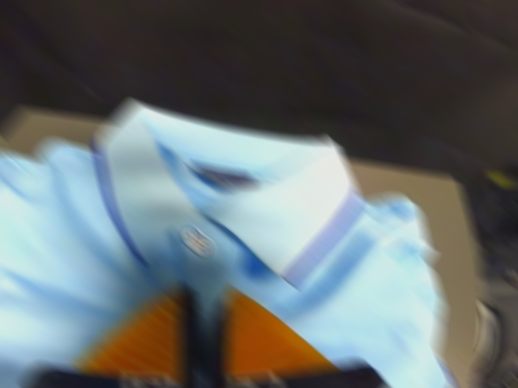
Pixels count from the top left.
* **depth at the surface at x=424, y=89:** 0.63 m
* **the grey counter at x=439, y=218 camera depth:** 0.21 m
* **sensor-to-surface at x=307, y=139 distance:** 0.78 m
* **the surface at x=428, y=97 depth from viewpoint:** 0.65 m
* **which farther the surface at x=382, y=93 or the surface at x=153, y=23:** the surface at x=382, y=93
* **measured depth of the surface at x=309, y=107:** 0.69 m
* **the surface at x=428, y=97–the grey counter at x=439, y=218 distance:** 0.58 m
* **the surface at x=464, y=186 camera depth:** 0.93 m
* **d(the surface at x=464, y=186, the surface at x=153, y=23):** 1.04 m
